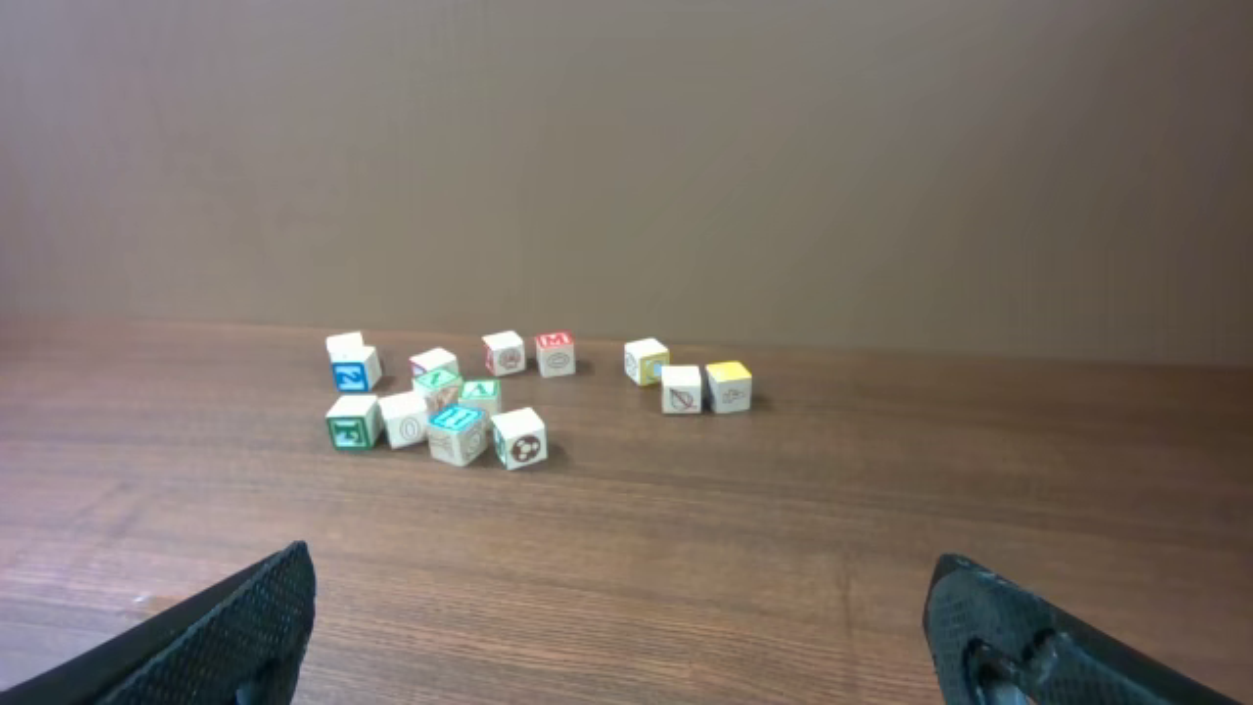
Is it true that the pale cube at [402, 408] is anywhere but the left half of the image? Answer in JSON.
Answer: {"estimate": "no"}
If the image were cropped to keep only x < width / 2, would the pale cube at [402, 408] be cut out? Answer in JSON.
Answer: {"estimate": "no"}
